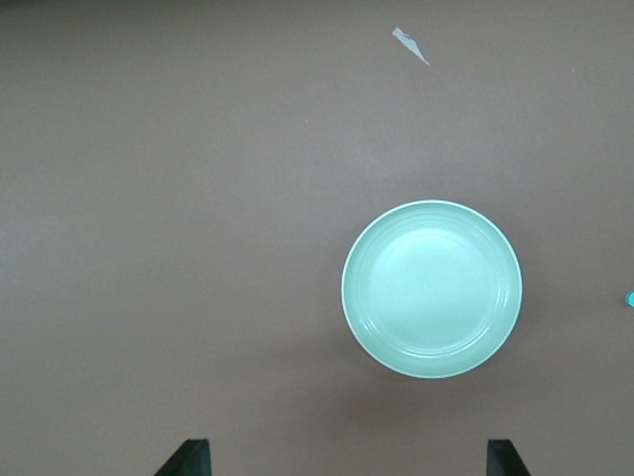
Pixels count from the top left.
the green plate at [431, 286] L/R = right
